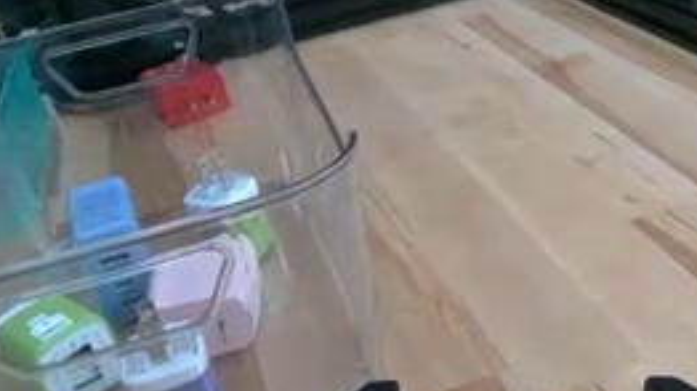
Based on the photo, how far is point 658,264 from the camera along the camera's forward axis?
0.359 m

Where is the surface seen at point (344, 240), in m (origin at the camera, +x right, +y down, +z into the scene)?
(0.000, 0.015, 0.276)

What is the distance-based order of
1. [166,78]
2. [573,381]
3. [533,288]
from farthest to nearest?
[166,78]
[533,288]
[573,381]

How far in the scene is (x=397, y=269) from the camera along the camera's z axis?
1.316ft

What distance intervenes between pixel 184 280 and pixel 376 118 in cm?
32.0

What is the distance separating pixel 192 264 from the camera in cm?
26.4

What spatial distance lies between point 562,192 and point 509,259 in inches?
2.48

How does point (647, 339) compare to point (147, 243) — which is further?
point (647, 339)

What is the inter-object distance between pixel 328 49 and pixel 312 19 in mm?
62

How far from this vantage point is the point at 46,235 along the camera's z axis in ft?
1.685

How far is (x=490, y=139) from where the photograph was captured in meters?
0.505

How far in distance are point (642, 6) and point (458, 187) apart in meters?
0.268

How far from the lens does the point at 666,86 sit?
0.520 metres

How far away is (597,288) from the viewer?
1.161 feet

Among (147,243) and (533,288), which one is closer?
(147,243)

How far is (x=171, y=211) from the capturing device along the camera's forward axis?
19.90 inches

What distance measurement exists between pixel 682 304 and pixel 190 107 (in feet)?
1.344

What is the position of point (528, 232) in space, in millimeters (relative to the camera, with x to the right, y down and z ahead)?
(86, 18, 405)

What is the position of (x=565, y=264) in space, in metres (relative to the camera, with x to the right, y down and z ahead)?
(0.097, 0.031, 0.375)

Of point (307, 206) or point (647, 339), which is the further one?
point (647, 339)

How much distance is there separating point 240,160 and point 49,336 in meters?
0.294

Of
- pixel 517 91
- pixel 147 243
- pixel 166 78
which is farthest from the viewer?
pixel 166 78

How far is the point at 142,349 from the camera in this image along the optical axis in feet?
0.912
